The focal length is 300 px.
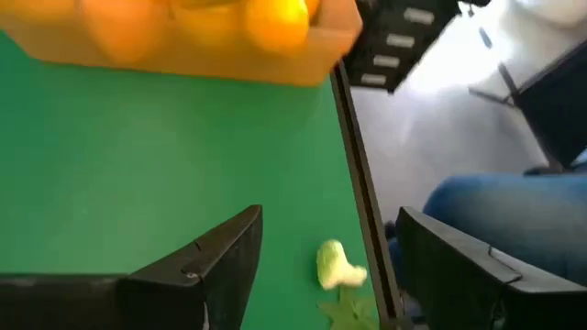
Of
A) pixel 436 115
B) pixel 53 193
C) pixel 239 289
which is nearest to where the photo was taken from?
pixel 239 289

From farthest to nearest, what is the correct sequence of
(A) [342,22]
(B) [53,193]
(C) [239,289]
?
(A) [342,22]
(B) [53,193]
(C) [239,289]

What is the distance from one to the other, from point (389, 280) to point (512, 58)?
2376 mm

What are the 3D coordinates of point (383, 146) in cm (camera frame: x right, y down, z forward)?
(39.1, -10.0, 132.3)

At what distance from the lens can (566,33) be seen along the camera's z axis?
235.7cm

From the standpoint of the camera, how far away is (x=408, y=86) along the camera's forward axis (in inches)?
61.24

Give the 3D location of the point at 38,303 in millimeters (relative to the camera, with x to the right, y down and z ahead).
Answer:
(-30, 16, 34)

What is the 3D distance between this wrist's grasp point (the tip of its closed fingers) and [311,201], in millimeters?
117

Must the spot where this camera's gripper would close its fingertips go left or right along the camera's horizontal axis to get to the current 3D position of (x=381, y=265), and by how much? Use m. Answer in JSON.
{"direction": "right", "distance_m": 0.053}

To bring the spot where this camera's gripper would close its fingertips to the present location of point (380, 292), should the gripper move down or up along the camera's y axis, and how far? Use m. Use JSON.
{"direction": "down", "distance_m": 0.068}

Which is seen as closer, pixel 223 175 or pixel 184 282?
pixel 184 282

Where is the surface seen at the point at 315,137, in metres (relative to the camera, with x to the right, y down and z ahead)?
(0.016, -0.026, 0.253)

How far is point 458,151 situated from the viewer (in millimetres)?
1431

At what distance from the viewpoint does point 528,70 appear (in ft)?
6.385

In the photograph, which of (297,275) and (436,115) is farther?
(436,115)

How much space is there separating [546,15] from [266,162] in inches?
125.11

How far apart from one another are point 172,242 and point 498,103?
2.006 meters

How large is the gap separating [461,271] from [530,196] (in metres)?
0.489

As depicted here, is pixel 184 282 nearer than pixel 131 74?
Yes

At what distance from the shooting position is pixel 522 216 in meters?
0.430

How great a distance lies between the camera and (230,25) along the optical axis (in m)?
0.207

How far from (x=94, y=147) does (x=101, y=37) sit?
0.076 metres

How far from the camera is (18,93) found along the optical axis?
0.203 meters

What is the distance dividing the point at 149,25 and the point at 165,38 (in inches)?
0.54

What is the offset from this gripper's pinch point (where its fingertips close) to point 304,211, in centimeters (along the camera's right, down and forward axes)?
(-0.4, 1.3, 11.2)

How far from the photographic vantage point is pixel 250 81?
0.860 ft

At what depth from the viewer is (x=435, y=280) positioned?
0.075 metres
